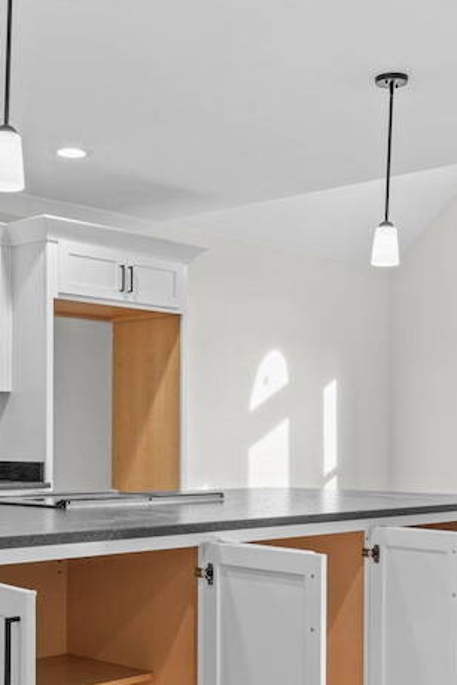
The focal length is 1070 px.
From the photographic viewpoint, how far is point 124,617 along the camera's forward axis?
284 cm

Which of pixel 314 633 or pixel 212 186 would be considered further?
pixel 212 186

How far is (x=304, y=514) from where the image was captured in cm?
289

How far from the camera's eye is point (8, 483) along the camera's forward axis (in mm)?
5138

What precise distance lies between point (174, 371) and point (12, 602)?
414 cm

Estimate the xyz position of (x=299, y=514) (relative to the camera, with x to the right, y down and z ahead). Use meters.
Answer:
(0.20, 0.47, 2.89)

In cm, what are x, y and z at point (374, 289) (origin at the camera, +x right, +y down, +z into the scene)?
(117, -41, 868)

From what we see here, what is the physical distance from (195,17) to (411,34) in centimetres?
71

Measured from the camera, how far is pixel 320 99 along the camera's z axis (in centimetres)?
425

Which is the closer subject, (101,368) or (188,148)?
(188,148)

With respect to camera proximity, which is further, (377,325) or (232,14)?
(377,325)

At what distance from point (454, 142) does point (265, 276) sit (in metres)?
2.88

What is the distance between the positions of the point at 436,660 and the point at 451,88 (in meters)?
2.17

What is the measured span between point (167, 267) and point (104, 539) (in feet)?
12.1

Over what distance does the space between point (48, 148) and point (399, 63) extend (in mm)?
1741

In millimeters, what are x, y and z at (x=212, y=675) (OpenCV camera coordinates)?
(-41, 840, 2625)

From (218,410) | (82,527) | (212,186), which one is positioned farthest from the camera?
(218,410)

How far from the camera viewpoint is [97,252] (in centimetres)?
550

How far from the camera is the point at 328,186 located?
569 centimetres

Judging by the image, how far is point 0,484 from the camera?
5.01m

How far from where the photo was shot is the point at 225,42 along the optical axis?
3.65 meters

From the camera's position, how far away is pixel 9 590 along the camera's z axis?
1818mm

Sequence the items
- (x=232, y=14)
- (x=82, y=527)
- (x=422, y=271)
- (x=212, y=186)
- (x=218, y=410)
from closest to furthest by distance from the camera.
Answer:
(x=82, y=527), (x=232, y=14), (x=212, y=186), (x=218, y=410), (x=422, y=271)
